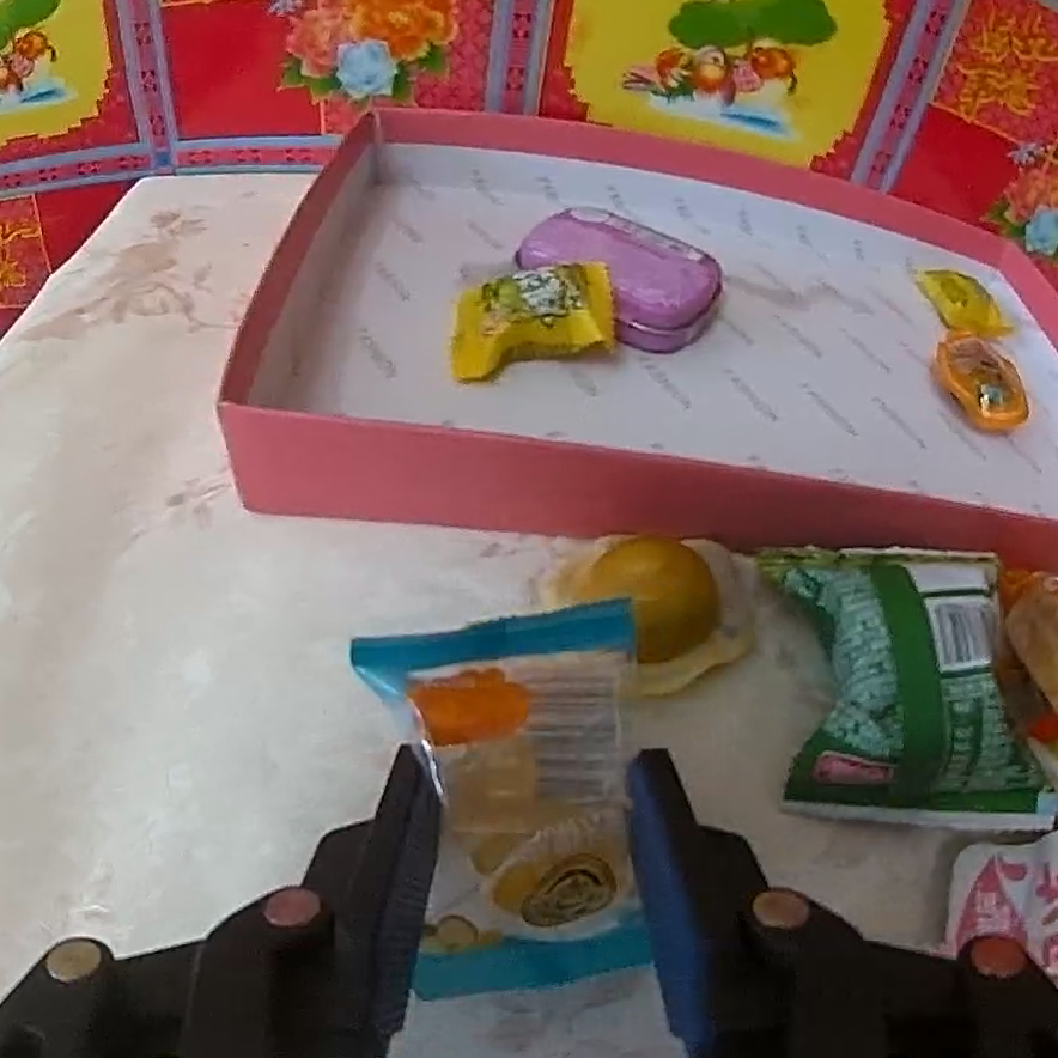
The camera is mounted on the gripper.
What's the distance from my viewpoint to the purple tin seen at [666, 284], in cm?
The depth is 19.5 centimeters.
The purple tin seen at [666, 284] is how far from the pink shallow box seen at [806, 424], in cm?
They're about 5.6 centimeters apart.
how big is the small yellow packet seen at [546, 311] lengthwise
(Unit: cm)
It's 4.4 centimeters long.
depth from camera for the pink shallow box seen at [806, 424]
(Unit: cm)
The pink shallow box seen at [806, 424] sits about 19.5 centimeters away.
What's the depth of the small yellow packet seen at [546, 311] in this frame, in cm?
Depth: 17.8 centimeters.
